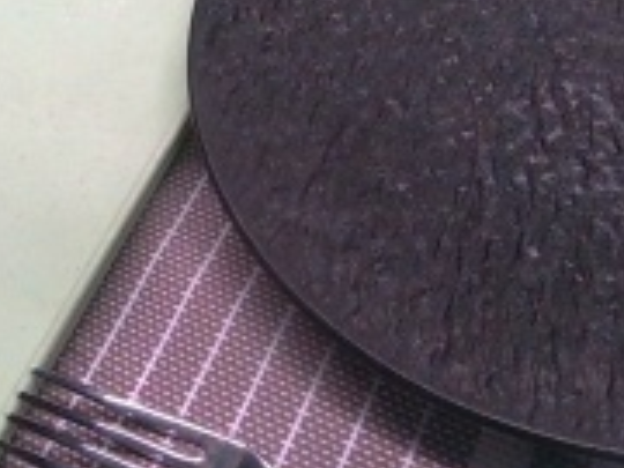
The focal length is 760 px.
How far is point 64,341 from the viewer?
17.8 cm

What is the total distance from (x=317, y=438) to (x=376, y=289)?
36 millimetres

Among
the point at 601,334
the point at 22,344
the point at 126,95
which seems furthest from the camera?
the point at 126,95

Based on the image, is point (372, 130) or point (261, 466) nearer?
point (261, 466)

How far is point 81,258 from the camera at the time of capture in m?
0.19

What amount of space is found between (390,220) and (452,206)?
15 millimetres

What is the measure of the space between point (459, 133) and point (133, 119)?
0.09 meters

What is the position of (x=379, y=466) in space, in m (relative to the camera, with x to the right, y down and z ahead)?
(0.014, 0.051, 0.167)

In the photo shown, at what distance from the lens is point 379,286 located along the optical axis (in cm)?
16.5

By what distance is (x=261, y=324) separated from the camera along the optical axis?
0.599ft

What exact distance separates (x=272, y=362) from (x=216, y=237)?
0.121 ft

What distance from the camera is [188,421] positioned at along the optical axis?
173 mm

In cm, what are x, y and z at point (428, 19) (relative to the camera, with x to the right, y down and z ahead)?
(3.1, -5.8, 20.3)

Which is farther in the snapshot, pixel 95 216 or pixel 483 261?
pixel 95 216

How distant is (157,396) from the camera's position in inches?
6.97

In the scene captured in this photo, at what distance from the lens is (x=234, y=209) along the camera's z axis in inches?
6.72

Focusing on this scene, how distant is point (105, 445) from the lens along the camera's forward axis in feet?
0.56

